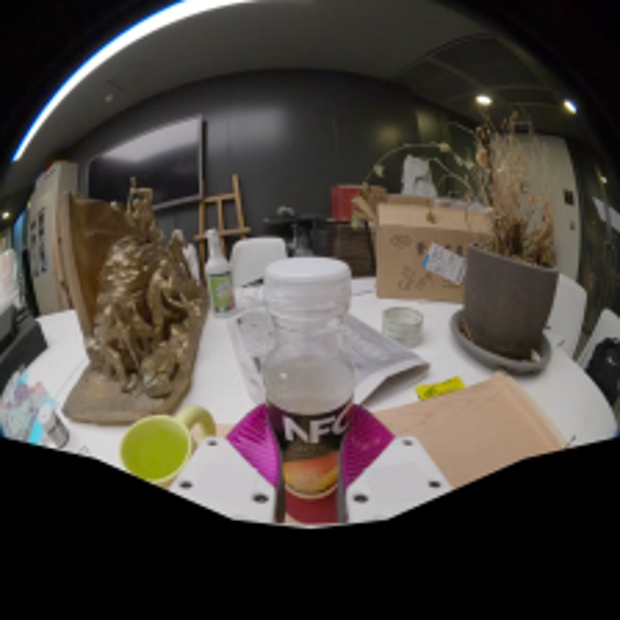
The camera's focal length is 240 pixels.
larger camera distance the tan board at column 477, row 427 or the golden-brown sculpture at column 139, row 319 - The golden-brown sculpture.
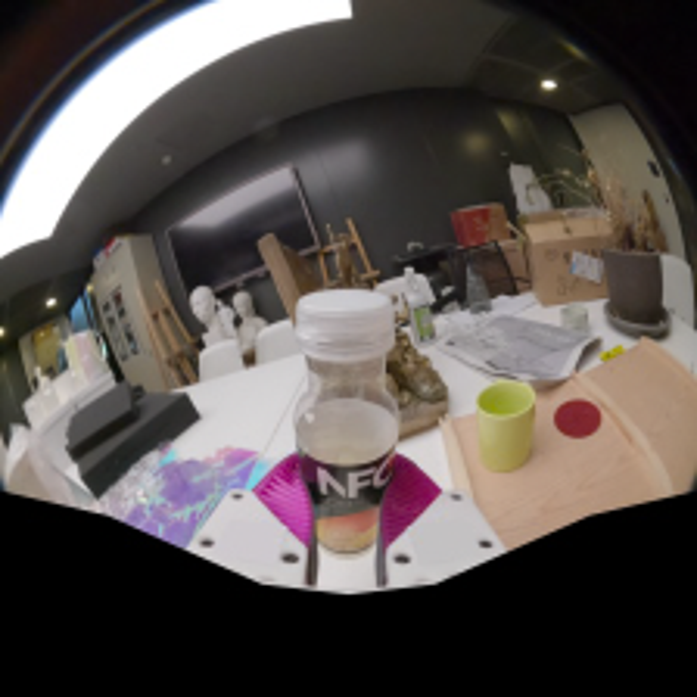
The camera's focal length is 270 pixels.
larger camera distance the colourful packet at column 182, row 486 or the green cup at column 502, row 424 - The colourful packet.
